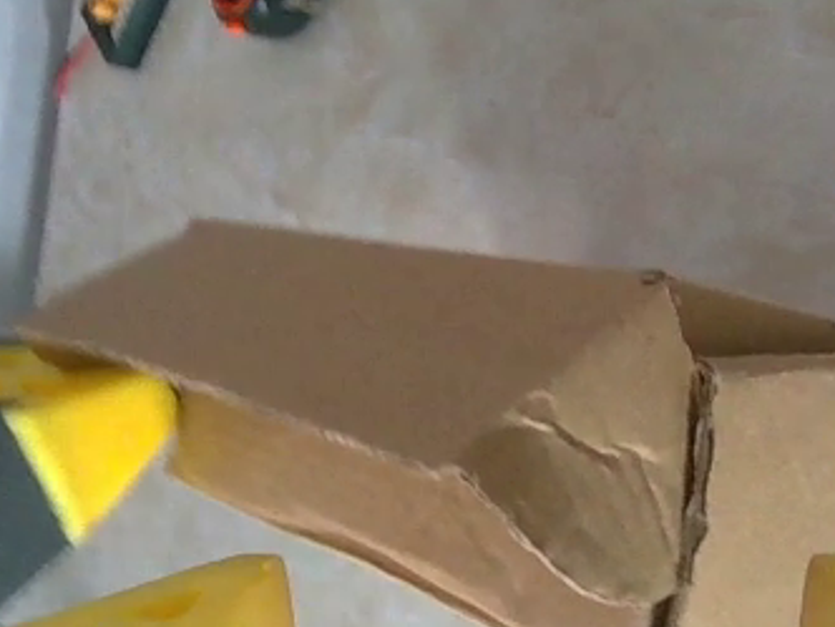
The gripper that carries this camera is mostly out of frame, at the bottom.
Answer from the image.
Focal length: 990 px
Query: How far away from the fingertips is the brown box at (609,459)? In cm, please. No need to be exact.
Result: 5 cm.
